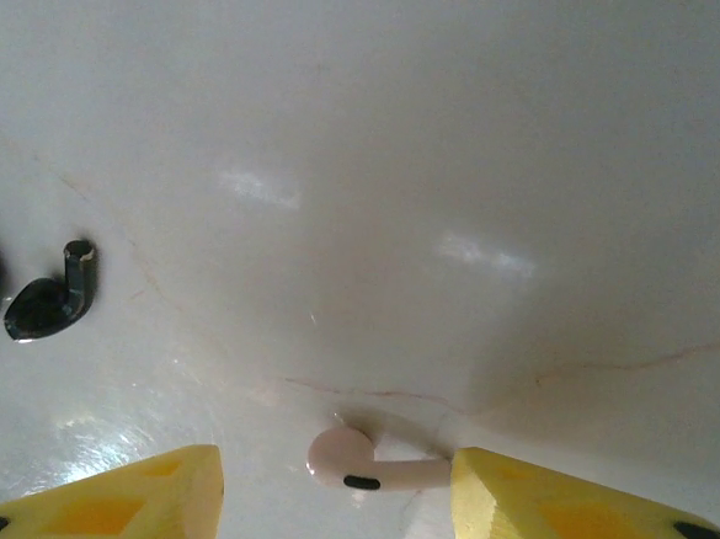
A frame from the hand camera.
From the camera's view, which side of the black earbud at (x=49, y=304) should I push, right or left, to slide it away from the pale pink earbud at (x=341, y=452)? right
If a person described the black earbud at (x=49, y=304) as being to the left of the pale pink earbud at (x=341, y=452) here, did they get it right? yes
